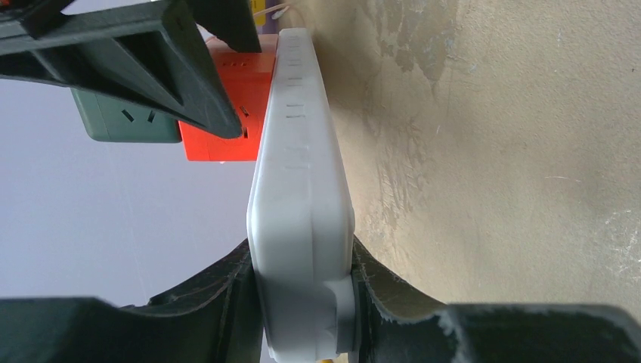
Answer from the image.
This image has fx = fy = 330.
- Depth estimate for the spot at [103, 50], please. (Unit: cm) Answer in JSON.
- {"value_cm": 14.3}
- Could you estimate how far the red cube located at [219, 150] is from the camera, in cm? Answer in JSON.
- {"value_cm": 20.2}
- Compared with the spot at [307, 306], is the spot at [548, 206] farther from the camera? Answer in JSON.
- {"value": true}
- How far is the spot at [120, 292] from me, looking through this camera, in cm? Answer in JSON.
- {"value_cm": 50.7}
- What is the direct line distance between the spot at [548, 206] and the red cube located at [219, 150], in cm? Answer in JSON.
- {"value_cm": 18.5}
